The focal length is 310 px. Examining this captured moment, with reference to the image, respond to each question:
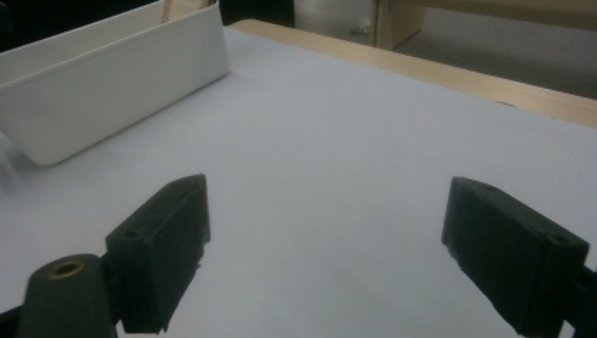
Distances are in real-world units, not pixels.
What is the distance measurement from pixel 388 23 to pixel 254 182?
74.46 inches

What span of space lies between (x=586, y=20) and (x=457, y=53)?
0.697 metres

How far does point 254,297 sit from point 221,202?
9.4cm

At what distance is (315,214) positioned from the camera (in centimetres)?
25.4

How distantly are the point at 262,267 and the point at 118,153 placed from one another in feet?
0.727

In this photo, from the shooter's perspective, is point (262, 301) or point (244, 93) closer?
point (262, 301)

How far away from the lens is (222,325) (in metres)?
0.197

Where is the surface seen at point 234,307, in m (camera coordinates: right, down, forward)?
(-0.043, 0.092, 0.205)

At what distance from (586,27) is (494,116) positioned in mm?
1380

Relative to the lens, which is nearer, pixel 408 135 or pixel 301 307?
pixel 301 307

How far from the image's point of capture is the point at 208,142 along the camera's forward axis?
33.7 cm

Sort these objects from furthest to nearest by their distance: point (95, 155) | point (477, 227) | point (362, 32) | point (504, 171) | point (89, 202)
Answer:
point (362, 32)
point (95, 155)
point (89, 202)
point (504, 171)
point (477, 227)

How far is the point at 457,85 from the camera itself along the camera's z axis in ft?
1.330

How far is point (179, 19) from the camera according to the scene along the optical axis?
1.187ft

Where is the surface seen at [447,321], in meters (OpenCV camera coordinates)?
(0.089, 0.092, 0.185)

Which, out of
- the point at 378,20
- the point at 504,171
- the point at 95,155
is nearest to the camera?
the point at 504,171

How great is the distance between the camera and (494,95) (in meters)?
0.380

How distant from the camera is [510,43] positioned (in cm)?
189.2

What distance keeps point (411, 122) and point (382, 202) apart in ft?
0.376

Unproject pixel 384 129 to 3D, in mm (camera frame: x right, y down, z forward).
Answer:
(89, -41, 323)

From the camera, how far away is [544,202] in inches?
9.32

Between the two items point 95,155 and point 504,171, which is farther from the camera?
point 95,155

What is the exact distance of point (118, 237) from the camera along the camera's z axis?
0.208ft
